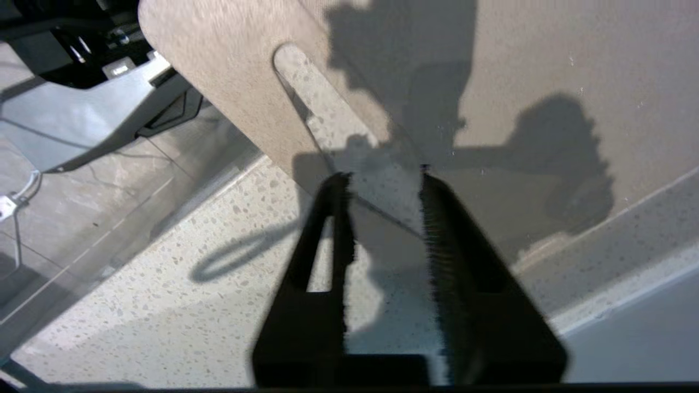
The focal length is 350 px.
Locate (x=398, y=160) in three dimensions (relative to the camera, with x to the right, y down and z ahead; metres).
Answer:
(0.026, -0.020, 0.187)

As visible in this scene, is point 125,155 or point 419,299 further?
point 125,155

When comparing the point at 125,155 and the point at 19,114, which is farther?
the point at 125,155

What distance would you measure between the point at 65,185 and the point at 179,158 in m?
0.371

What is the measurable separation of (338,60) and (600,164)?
0.158m

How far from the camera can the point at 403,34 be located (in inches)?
6.08

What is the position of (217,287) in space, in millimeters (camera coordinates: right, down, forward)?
(-86, 58, 226)

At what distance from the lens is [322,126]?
0.177 meters

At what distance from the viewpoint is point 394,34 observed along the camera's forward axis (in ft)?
0.506

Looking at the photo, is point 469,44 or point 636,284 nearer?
point 469,44

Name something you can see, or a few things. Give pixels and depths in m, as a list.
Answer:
- board [492,64]: 0.164 m

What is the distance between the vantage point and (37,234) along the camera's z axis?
3.700 ft

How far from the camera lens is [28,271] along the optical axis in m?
1.187

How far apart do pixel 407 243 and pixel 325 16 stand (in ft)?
0.434

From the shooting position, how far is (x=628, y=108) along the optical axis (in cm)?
18.1

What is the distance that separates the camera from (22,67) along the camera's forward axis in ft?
2.877

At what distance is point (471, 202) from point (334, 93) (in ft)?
0.328

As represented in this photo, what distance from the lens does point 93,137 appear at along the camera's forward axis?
29.26 inches
